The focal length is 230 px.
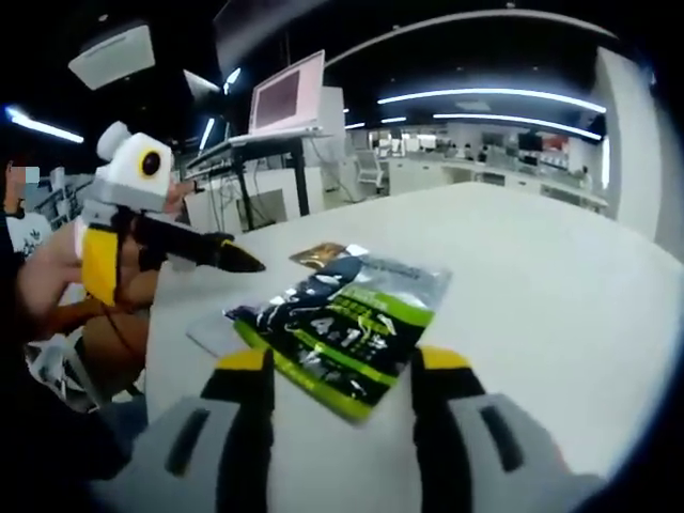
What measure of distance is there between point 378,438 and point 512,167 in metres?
5.126

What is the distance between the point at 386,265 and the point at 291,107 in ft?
1.833

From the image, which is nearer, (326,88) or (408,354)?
(408,354)

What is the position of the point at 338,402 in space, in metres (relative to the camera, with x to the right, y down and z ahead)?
(-0.001, 0.078, 0.099)

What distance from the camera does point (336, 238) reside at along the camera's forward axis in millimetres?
316

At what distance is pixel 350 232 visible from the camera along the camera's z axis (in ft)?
1.091

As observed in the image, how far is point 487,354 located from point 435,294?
0.075 m

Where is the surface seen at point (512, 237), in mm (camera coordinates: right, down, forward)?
(265, -25, 273)

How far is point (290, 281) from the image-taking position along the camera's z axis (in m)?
0.218

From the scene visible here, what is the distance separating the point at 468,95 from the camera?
3291mm

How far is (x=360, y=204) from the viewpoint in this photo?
0.491m

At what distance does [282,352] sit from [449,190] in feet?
2.243

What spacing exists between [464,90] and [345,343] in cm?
512.2

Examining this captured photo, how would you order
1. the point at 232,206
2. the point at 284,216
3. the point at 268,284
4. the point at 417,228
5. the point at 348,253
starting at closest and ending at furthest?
the point at 268,284 < the point at 348,253 < the point at 417,228 < the point at 232,206 < the point at 284,216

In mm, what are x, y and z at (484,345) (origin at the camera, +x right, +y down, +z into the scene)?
(96, 62, 119)

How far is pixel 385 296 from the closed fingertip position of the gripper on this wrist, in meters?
0.064

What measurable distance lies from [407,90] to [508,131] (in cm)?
232.5

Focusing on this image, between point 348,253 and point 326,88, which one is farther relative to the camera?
point 326,88

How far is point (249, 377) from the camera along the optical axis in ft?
0.267

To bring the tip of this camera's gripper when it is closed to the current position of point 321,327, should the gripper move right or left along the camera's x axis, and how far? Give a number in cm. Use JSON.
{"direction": "left", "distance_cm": 2.6}

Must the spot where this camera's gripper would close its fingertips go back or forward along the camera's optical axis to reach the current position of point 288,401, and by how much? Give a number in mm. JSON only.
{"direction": "back", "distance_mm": 26}

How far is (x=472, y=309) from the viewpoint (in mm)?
154

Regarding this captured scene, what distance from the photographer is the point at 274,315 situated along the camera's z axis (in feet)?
0.556

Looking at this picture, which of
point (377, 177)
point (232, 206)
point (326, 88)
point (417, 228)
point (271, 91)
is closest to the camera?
point (417, 228)

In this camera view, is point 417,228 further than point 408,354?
Yes

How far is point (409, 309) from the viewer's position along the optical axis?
16.5 cm

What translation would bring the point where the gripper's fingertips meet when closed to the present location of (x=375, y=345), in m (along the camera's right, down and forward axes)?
(0.011, 0.004, 0.007)
